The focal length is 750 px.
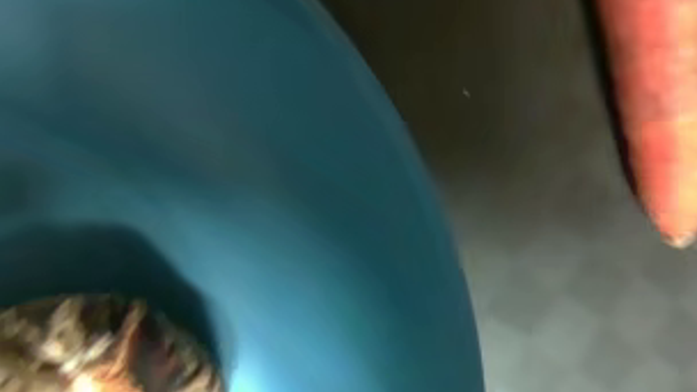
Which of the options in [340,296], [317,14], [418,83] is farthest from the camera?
[418,83]

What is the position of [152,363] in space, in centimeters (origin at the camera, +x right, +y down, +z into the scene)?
(-3.4, 2.9, 12.9)

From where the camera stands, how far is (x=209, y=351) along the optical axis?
5.79 inches

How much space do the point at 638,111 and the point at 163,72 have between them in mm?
89

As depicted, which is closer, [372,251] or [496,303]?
[372,251]

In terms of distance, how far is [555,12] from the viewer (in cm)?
15.3

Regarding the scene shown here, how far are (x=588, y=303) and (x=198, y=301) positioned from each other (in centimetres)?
8.2

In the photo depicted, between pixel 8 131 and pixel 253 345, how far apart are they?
0.061 m

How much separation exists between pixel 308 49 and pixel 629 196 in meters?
0.085

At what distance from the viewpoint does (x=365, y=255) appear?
0.396ft

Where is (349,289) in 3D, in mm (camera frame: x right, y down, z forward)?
(0, 16, 127)

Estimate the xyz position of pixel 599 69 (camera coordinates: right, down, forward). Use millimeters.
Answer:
(53, -26, 155)

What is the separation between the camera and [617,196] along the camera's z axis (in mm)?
157

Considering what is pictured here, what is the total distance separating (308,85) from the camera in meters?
0.112

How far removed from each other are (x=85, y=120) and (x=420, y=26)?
0.219 ft

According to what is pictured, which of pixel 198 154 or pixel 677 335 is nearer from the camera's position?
pixel 198 154

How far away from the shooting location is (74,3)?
12.6 centimetres

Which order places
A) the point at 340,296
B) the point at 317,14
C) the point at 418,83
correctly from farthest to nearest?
1. the point at 418,83
2. the point at 340,296
3. the point at 317,14

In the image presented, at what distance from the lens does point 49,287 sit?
0.481ft

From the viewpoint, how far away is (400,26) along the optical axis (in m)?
0.151

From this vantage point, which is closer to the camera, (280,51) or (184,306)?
(280,51)

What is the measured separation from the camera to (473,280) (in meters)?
0.156

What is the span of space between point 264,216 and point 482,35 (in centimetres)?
5.8
